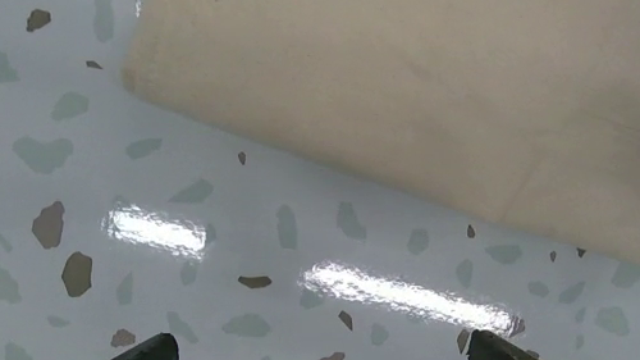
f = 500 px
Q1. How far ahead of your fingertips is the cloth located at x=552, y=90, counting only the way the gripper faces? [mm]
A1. 108 mm.

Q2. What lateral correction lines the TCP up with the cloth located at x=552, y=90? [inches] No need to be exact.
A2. Right: 4 in.

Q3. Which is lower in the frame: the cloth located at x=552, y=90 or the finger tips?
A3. The finger tips.

